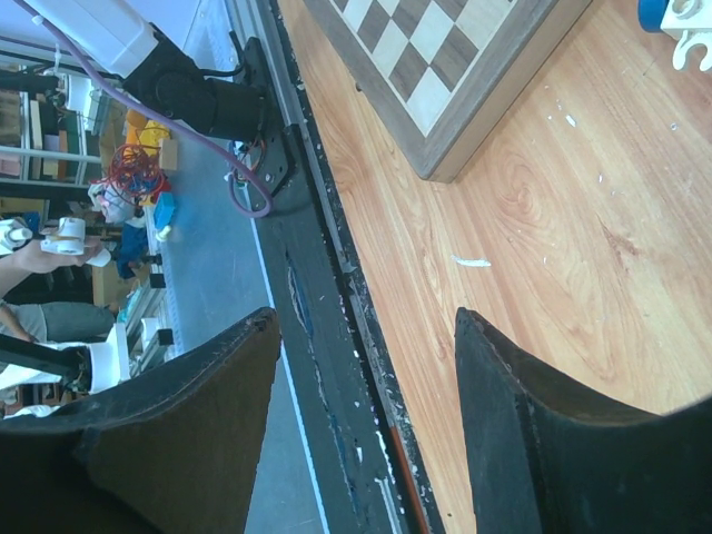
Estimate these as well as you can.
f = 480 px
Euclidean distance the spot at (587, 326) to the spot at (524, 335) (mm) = 41
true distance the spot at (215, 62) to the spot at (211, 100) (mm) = 239
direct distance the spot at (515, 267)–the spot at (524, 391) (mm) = 220
